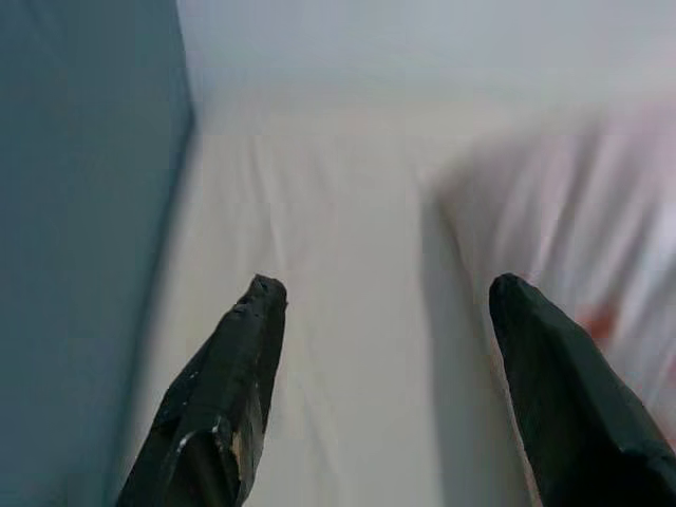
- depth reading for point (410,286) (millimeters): 490
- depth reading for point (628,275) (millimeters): 349
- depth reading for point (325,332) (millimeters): 440
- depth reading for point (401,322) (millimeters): 453
